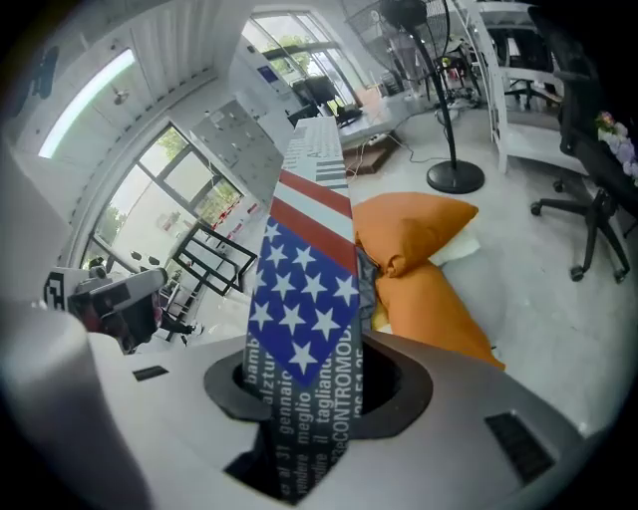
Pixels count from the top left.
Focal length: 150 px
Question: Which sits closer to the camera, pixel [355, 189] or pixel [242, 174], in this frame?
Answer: pixel [355, 189]

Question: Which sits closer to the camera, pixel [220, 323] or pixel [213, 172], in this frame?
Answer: pixel [220, 323]

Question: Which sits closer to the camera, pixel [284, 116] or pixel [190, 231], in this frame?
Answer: pixel [190, 231]

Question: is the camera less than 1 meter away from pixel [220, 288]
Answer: no

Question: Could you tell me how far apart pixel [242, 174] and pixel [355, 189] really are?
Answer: around 1.91 meters

